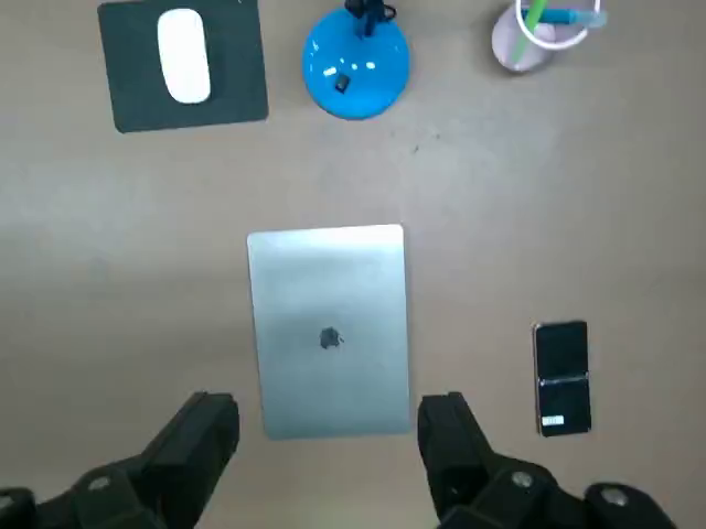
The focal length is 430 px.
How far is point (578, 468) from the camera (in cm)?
62.7
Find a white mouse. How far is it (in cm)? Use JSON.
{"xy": [180, 27], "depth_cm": 52.8}
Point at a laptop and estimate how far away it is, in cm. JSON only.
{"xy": [329, 297], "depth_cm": 59.3}
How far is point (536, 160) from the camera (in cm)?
56.5
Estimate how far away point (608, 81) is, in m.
0.55
